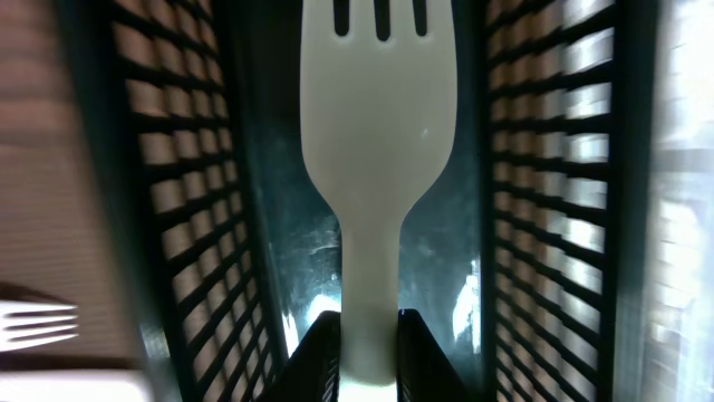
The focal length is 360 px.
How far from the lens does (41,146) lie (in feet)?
0.511

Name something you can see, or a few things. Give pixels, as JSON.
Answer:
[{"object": "white plastic fork", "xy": [374, 168]}]

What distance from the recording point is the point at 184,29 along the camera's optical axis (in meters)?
0.110

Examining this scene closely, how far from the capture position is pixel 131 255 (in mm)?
82

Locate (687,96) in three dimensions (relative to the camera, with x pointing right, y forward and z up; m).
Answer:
(0.143, 0.157, 0.046)

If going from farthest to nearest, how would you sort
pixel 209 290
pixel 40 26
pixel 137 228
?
pixel 40 26 > pixel 209 290 > pixel 137 228

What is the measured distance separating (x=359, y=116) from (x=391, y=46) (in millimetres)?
19

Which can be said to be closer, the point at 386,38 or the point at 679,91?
the point at 386,38

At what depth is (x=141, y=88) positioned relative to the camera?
0.287ft

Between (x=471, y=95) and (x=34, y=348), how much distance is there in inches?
9.39

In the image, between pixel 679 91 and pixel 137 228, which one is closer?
pixel 137 228

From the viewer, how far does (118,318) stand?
0.574ft

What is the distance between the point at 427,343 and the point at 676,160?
169 millimetres

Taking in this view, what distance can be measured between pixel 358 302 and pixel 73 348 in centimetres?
17.6

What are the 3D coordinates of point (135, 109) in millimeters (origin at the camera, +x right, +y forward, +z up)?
(-53, 86, 22)

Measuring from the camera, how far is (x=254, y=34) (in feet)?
0.463

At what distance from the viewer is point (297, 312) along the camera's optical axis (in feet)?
0.541

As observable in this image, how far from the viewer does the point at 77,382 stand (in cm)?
18.0
